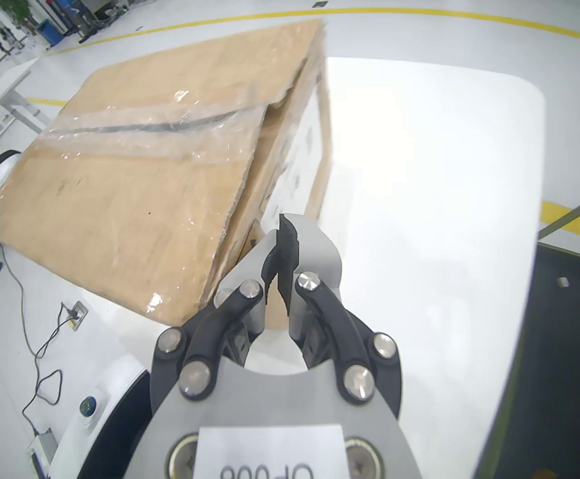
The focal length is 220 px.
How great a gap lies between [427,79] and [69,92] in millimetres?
3793

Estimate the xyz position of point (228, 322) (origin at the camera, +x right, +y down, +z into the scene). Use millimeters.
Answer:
(-18, 31, 73)

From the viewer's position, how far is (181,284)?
0.342ft

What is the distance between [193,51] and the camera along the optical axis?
0.674 ft

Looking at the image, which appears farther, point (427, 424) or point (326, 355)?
point (427, 424)

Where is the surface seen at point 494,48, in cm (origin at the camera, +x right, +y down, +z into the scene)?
(125.8, -106.9, 110.2)

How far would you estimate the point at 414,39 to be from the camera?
1294mm

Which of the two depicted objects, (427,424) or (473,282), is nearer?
(427,424)

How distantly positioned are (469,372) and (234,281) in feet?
0.750

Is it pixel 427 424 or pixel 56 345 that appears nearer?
pixel 427 424

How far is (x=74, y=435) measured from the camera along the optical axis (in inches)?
19.28

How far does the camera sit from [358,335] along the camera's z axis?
6.8cm

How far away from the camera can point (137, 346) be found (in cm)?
26.4

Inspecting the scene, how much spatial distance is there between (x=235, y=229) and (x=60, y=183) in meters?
0.171

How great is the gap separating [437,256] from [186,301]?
0.791ft

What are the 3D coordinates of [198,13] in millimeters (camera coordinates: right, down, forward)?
(-996, -2618, 2454)

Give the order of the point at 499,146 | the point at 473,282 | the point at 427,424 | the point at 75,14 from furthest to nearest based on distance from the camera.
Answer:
the point at 75,14
the point at 499,146
the point at 473,282
the point at 427,424

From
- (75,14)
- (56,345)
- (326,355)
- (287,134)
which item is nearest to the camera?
(326,355)

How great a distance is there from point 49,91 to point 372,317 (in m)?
4.617

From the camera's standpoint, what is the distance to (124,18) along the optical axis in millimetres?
3359

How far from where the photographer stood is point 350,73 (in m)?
0.375

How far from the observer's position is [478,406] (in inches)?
6.40

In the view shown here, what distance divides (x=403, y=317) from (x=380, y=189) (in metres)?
0.150
